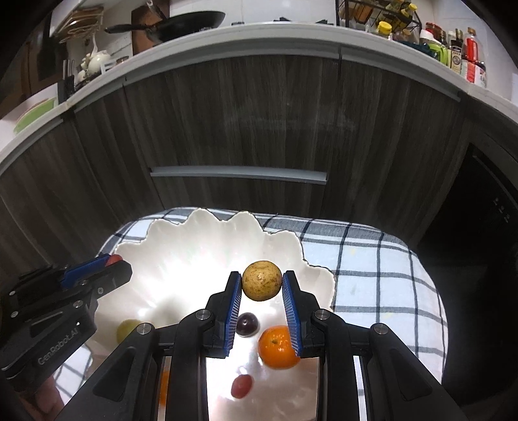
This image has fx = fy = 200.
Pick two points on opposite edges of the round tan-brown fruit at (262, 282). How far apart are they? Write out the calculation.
Physical span ≈ 2.6 cm
Opposite edges: (262, 260), (262, 301)
Span in the image = 301 - 260 = 41 px
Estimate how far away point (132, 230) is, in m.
0.322
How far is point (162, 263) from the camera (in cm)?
24.4
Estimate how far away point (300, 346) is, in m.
0.067
